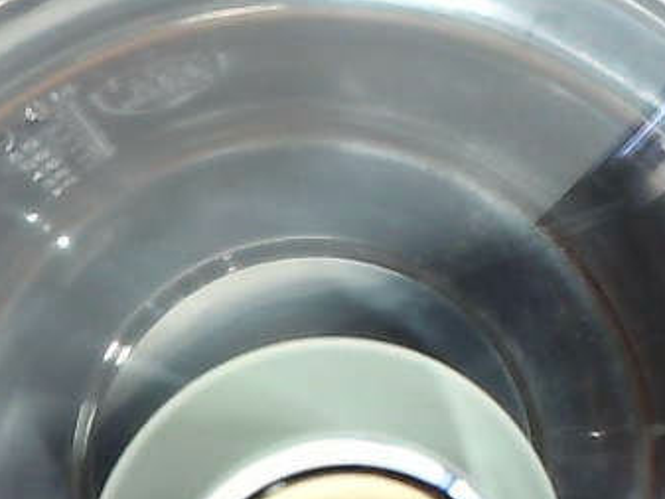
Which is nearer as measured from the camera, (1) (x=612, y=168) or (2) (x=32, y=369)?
(1) (x=612, y=168)

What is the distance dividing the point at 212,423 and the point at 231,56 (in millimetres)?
89

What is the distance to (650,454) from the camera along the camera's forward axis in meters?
0.230

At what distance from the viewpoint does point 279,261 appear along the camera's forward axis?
10.15 inches

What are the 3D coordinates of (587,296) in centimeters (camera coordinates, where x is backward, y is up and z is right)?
(-23.5, -1.3, 6.8)

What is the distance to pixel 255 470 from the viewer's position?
4.14 inches

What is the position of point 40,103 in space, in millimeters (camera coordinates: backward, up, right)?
(-172, 27, -54)

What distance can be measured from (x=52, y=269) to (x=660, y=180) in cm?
14.0

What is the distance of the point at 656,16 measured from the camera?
0.547ft

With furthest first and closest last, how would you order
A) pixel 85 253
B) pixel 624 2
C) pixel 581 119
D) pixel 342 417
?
pixel 85 253 > pixel 581 119 > pixel 624 2 > pixel 342 417

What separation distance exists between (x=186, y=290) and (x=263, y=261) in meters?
0.023

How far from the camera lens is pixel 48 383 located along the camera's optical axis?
23.6 centimetres

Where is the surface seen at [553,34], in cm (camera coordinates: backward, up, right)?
(-17.4, 4.1, 4.2)

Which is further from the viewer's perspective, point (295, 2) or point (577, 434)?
point (577, 434)

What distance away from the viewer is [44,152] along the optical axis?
18.3 cm

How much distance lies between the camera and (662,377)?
0.221m

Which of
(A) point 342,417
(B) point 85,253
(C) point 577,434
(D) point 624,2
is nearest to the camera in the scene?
(A) point 342,417

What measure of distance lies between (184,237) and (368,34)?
85 millimetres

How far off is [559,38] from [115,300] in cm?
13.3

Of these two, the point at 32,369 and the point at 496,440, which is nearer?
the point at 496,440

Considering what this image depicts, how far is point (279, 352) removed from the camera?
12.5 centimetres

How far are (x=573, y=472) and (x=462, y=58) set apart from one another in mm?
127

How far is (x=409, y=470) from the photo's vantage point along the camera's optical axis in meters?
0.105
